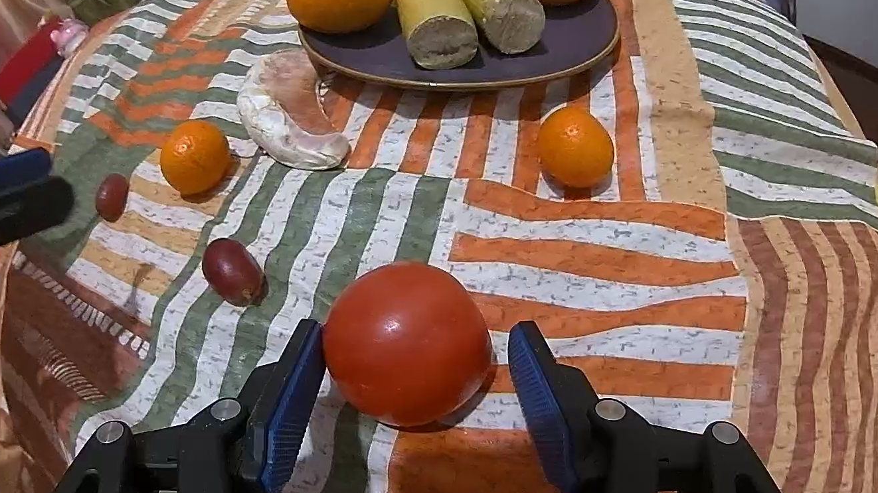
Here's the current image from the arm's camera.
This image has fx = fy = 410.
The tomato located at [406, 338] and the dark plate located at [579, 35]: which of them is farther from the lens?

The dark plate

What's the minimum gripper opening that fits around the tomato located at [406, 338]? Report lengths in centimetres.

Approximately 4.3 centimetres

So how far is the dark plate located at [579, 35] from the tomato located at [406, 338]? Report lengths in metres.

Approximately 0.189 metres

